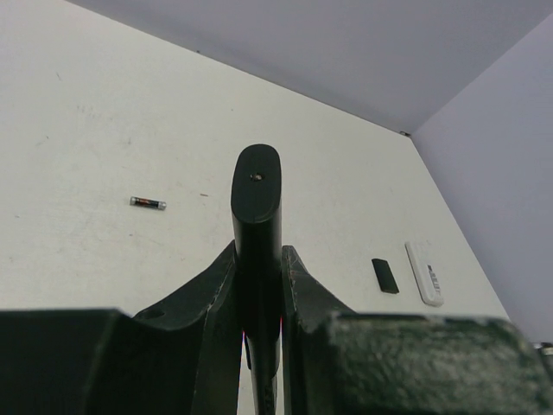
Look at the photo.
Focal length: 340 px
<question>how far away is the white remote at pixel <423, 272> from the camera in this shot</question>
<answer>65.1 centimetres or so.</answer>
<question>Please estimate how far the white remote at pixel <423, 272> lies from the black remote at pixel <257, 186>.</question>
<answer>Roughly 64.1 centimetres in a straight line.</answer>
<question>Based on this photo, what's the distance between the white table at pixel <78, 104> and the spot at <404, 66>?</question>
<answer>It comes to 75.7 centimetres.</answer>
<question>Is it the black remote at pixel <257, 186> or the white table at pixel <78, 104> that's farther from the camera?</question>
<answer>The white table lies farther out.</answer>
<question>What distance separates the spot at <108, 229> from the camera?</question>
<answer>That's 38.4 centimetres.</answer>
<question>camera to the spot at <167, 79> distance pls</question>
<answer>Looks like 58.4 centimetres.</answer>
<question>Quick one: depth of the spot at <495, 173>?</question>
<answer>Approximately 85.7 centimetres.</answer>
